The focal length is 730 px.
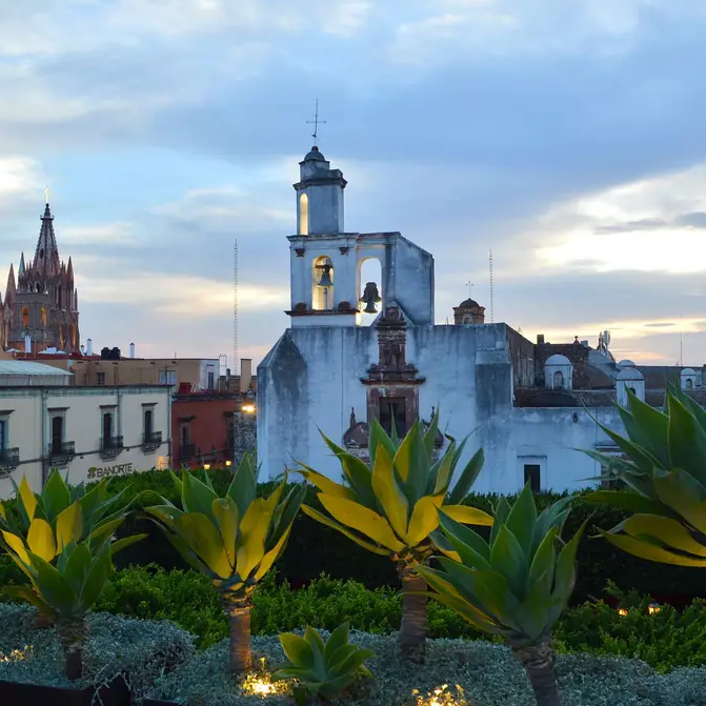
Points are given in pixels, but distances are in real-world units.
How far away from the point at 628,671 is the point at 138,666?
11.2ft

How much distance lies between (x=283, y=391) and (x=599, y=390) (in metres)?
11.7

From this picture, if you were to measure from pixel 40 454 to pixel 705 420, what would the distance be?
24.4 m

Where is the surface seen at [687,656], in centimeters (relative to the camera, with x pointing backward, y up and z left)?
(-552, -229, -253)

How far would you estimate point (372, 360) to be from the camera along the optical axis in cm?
1956

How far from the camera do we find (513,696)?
4639 millimetres

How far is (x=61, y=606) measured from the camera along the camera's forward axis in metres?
5.16

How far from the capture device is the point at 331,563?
10665 mm

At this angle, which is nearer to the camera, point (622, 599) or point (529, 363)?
point (622, 599)

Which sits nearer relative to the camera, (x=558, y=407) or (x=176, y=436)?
(x=558, y=407)

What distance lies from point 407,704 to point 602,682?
133 centimetres

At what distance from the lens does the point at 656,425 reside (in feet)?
13.3

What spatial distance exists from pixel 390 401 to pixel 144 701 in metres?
14.8

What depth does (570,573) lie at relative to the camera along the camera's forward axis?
4077 mm

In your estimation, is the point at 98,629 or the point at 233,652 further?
the point at 98,629

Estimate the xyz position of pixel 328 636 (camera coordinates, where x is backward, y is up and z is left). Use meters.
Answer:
(-5.77, -2.21, 0.19)

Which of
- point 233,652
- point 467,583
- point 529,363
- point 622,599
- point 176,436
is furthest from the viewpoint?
point 176,436

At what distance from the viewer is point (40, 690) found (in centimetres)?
505

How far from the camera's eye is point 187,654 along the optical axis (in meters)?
5.64

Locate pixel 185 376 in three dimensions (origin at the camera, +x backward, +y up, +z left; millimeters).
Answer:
(-42731, -1335, 9699)

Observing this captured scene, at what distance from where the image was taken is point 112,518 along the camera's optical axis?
5.88 metres

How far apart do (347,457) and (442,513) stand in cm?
92

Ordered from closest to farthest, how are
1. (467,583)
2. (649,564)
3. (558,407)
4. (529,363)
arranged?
(467,583), (649,564), (558,407), (529,363)
